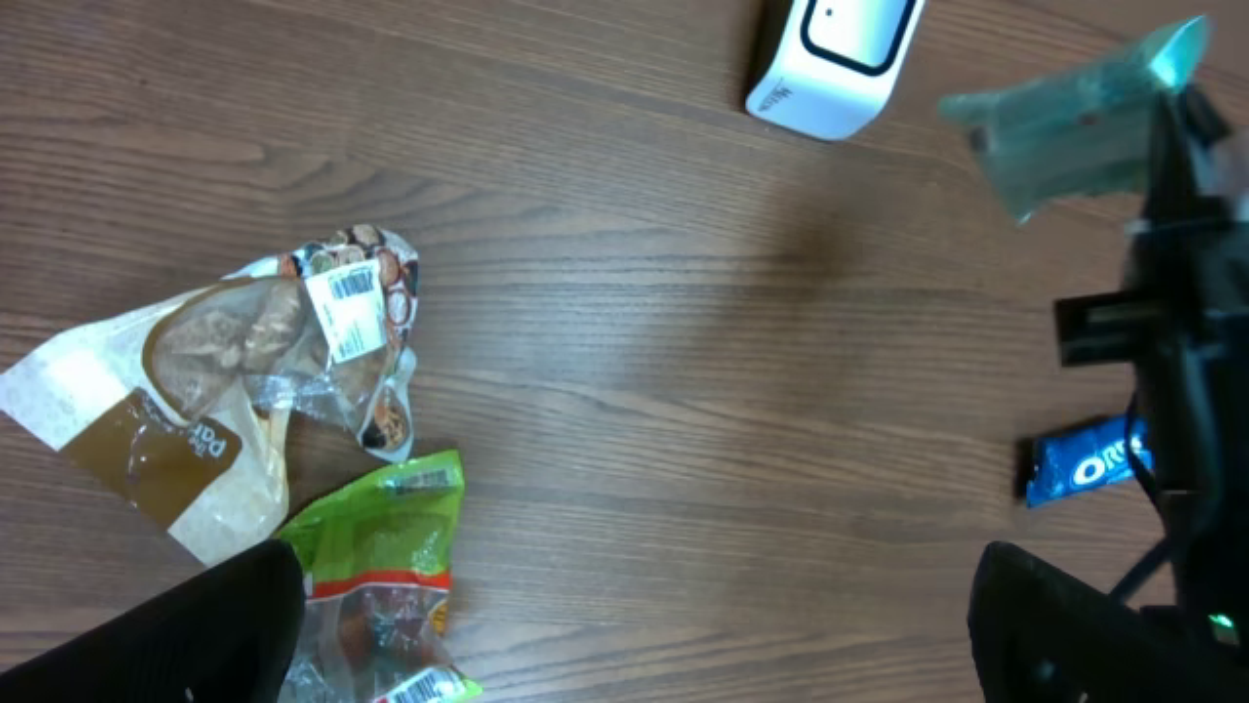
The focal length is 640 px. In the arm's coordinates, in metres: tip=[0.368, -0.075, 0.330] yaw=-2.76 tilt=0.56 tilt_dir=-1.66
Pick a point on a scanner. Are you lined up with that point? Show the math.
Scanner: at (830, 47)
Spot straight below the gripper: (482, 421)
Offset right in the picture ≈ 0.215 m
Offset up in the picture ≈ 0.251 m
Picture right, in the arm's axes = (cos(yaw), sin(yaw)) = (cos(-2.76), sin(-2.76)) = (-0.928, -0.372)
Picture up, in the arm's axes = (-sin(yaw), cos(yaw)) = (0.372, -0.928)
Move = offset right × picture right + offset up × picture up = 0.215 × (-0.928, -0.372) + 0.251 × (0.372, -0.928) = (-0.106, -0.313) m
New position = tip + move = (0.368, -0.075) + (-0.106, -0.313) = (0.262, -0.388) m
Length of the move = √((-0.106)² + (-0.313)²) = 0.330 m
Lined up (within 0.02 m)? 0.330 ≥ 0.02, so no
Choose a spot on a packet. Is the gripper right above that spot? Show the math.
Packet: at (1072, 135)
Spot straight below the gripper: (482, 421)
Offset right in the picture ≈ 0.252 m
Offset up in the picture ≈ 0.145 m
Picture right, in the arm's axes = (cos(yaw), sin(yaw)) = (cos(-2.76), sin(-2.76)) = (-0.928, -0.372)
Picture up, in the arm's axes = (-sin(yaw), cos(yaw)) = (0.372, -0.928)
Move = offset right × picture right + offset up × picture up = 0.252 × (-0.928, -0.372) + 0.145 × (0.372, -0.928) = (-0.180, -0.228) m
New position = tip + move = (0.368, -0.075) + (-0.180, -0.228) = (0.188, -0.303) m
Length of the move = √((-0.180)² + (-0.228)²) = 0.290 m
Lined up (within 0.02 m)? 0.290 ≥ 0.02, so no
